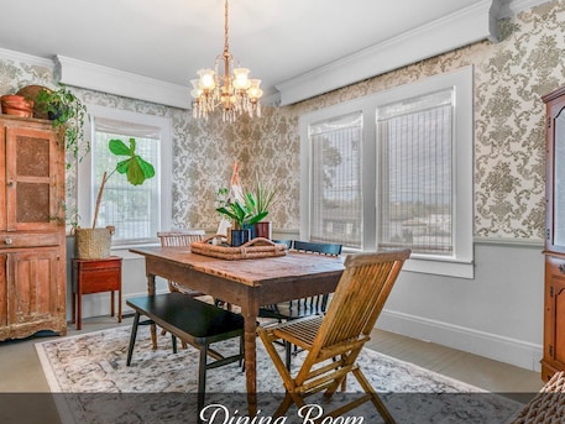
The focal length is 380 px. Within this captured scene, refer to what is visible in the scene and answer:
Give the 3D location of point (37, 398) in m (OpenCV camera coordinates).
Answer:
(-1.52, 1.16, 2.38)

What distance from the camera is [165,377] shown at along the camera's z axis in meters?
2.65

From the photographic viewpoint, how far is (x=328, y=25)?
3.30 meters

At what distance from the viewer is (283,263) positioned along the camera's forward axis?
94.2 inches

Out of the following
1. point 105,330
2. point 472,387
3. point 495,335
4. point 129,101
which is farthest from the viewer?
point 129,101

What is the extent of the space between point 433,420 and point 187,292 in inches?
102

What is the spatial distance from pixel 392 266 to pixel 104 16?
118 inches

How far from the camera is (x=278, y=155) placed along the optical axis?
5.08 m

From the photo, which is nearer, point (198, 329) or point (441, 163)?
point (198, 329)

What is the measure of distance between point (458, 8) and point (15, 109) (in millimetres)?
3884

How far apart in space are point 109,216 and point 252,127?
7.39 ft

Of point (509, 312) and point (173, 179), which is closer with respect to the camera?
point (509, 312)

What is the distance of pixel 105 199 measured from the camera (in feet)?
14.4

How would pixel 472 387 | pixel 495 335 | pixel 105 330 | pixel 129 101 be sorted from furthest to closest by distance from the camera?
pixel 129 101 > pixel 105 330 > pixel 495 335 > pixel 472 387

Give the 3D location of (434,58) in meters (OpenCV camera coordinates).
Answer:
(1.37, -1.38, 3.43)

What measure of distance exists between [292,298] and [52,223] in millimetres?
2666

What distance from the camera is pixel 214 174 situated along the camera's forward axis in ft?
17.2

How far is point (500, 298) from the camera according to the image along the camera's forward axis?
3029mm

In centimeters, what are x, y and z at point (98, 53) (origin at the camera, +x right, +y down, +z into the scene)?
(-187, -161, 388)

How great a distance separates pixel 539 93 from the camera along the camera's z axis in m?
2.82

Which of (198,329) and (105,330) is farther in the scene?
(105,330)

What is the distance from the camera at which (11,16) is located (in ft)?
10.3

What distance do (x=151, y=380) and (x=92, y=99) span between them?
10.5 feet
